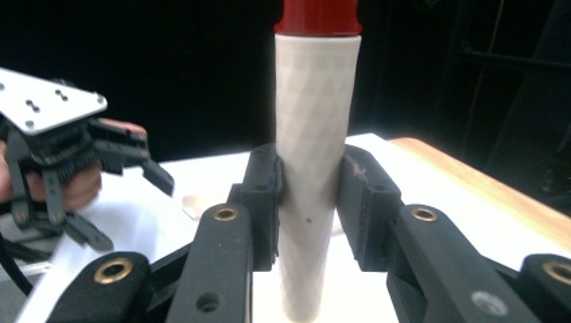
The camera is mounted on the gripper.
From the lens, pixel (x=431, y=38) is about 123.6 centimeters away.
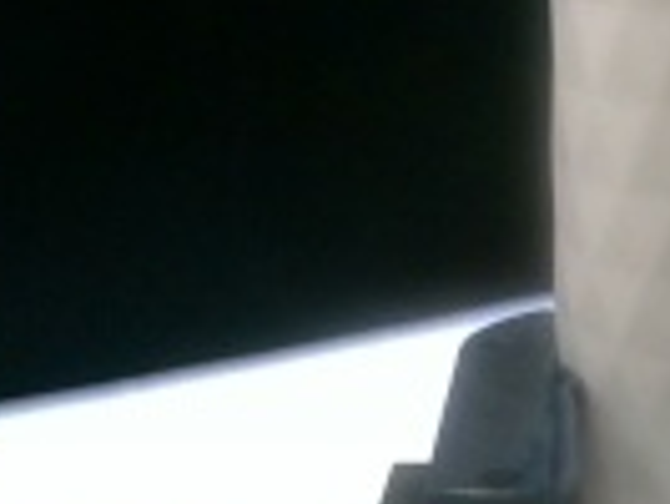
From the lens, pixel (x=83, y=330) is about 120.6 centimeters away.
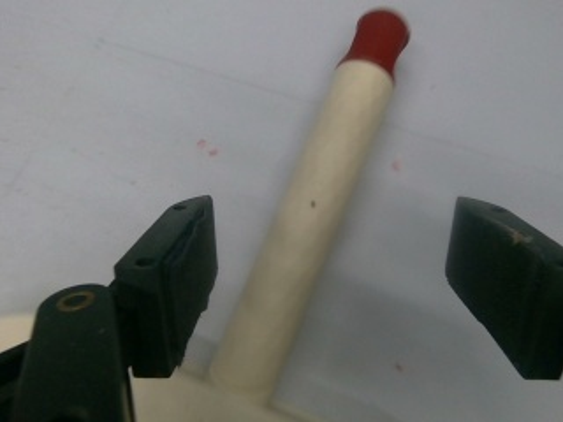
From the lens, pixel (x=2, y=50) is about 18.1 centimeters away.
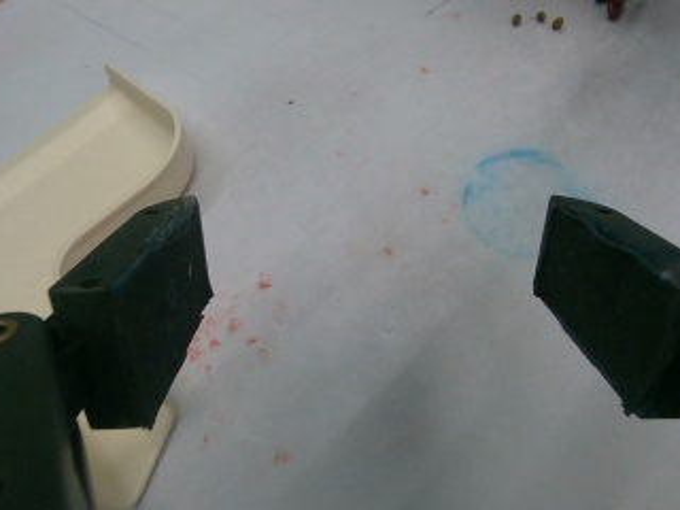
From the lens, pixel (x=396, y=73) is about 21.5 centimeters away.
